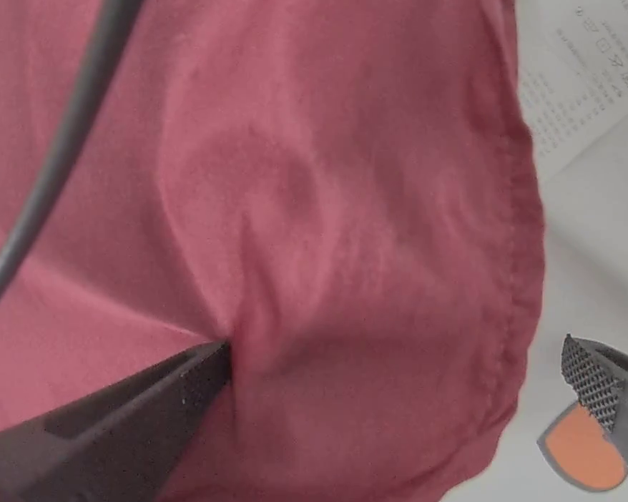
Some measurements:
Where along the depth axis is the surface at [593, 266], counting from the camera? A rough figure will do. 0.08 metres
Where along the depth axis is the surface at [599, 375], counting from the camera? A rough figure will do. 0.07 metres
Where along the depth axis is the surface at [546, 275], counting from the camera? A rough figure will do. 0.08 metres
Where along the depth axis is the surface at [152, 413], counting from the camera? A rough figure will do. 0.08 metres
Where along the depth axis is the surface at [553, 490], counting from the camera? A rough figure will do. 0.09 metres
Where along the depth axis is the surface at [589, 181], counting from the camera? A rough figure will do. 0.08 metres
